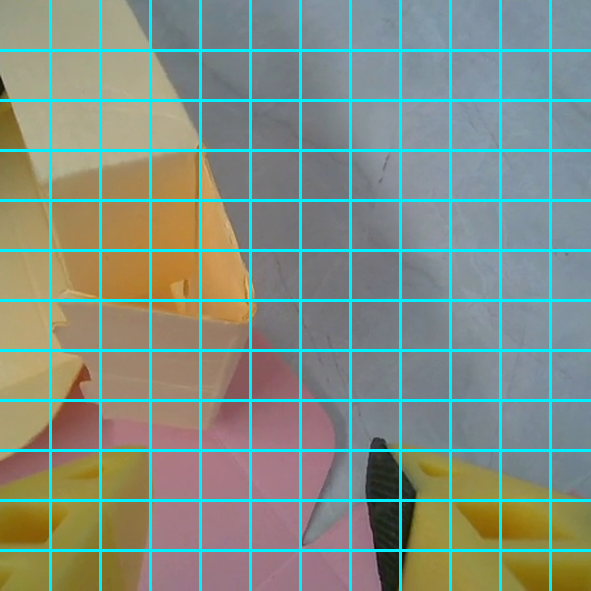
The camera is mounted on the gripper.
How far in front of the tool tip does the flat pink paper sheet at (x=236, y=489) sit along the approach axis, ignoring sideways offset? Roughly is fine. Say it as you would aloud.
Seven centimetres
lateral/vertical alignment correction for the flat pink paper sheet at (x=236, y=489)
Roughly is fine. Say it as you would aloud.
Left by one centimetre, down by eight centimetres
